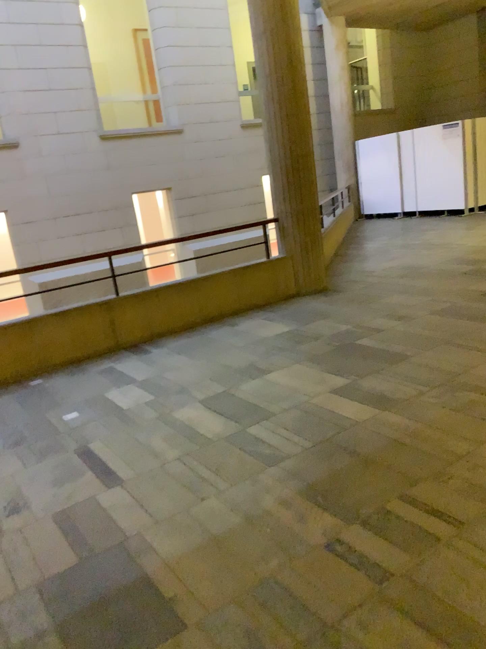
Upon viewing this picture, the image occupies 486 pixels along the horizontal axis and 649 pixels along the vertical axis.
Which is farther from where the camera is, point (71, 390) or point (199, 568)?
point (71, 390)

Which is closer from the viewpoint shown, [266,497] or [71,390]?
[266,497]

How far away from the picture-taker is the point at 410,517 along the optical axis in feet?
7.05

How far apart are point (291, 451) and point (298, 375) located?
1087 mm

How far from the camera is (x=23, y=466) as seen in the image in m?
3.06

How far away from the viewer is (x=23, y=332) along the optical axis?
474 centimetres

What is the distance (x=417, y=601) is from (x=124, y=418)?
2.26 meters

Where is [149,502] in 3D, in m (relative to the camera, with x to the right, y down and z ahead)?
(-0.43, 0.86, 2.52)

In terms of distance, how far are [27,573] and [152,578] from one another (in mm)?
537

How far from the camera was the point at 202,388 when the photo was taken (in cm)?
389

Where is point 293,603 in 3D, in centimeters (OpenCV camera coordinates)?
(17, 95, 180)

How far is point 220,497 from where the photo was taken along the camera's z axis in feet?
8.18

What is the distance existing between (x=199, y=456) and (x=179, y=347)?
2127 mm

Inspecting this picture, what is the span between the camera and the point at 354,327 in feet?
15.6

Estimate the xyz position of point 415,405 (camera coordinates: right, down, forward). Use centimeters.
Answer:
(100, 51, 311)

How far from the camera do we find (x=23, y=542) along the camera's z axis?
2355mm

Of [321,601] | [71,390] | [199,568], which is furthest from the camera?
[71,390]

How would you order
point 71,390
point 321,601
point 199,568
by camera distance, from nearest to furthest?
point 321,601, point 199,568, point 71,390

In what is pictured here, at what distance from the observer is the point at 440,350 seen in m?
3.94

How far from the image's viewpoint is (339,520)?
7.21 feet

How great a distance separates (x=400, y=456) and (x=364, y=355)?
1.52m

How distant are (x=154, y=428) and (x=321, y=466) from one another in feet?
3.82
